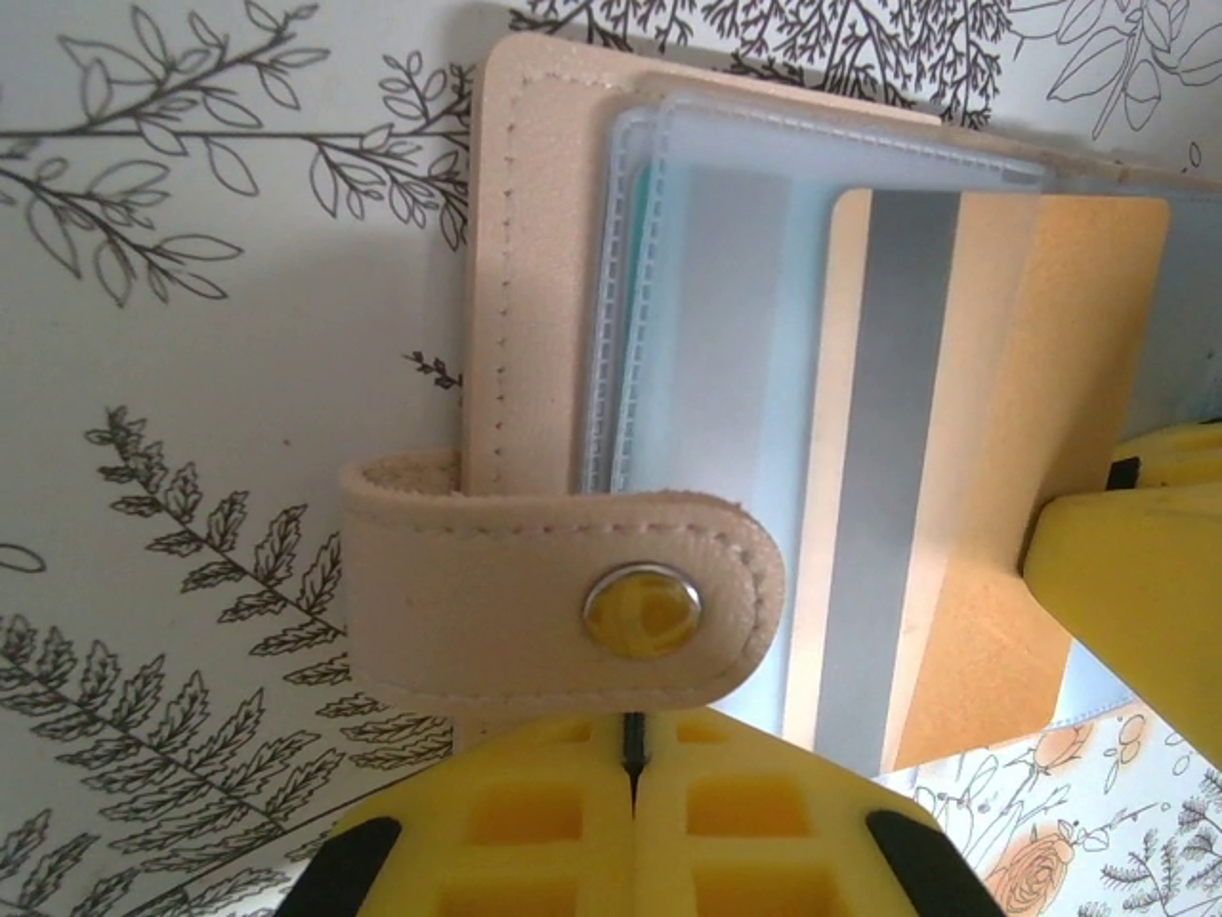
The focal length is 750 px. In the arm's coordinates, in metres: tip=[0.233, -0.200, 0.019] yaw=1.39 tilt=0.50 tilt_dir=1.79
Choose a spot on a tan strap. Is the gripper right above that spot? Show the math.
Tan strap: pixel (468, 587)
Spot straight below the gripper: (604, 699)
Error right in the image ~ -0.024 m
Error up in the image ~ 0.031 m
Image right, in the arm's axes = (cos(yaw), sin(yaw)) = (cos(1.39), sin(1.39)) = (0.180, 0.984)
Image up, in the arm's axes = (-sin(yaw), cos(yaw)) = (-0.984, 0.180)
Move = error right * image right + error up * image up = -0.024 * (0.180, 0.984) + 0.031 * (-0.984, 0.180) = (-0.035, -0.018) m
Target = tip + move = (0.233, -0.200) + (-0.035, -0.018) = (0.198, -0.218) m
Distance to move = sqrt((-0.035)**2 + (-0.018)**2) = 0.039 m
Lined up (within 0.02 m)? 0.039 >= 0.02, so no
